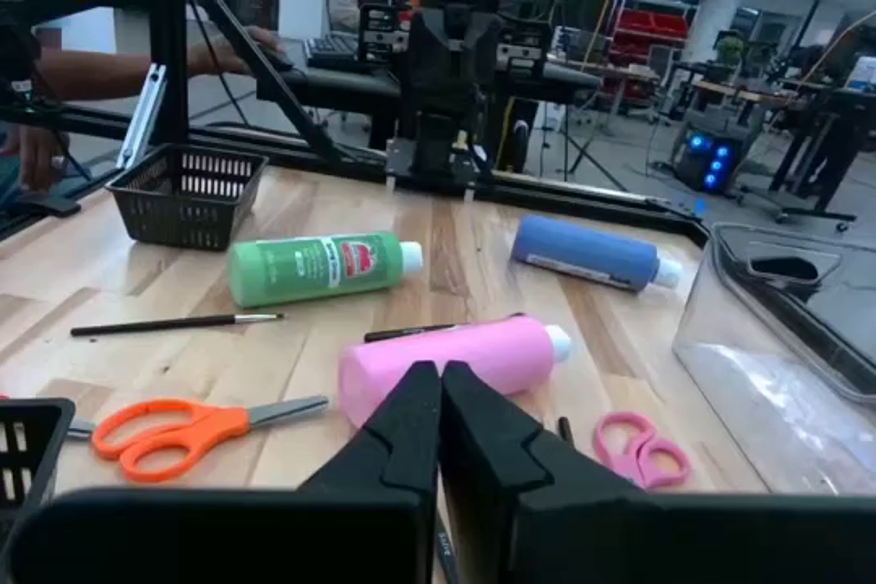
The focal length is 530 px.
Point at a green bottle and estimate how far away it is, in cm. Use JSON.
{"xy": [300, 268], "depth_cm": 39.6}
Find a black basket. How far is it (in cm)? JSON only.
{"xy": [203, 210], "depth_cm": 44.6}
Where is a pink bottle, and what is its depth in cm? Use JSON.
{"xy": [510, 349], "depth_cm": 33.3}
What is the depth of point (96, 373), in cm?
31.6
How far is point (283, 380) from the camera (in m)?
0.337
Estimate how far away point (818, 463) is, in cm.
32.4
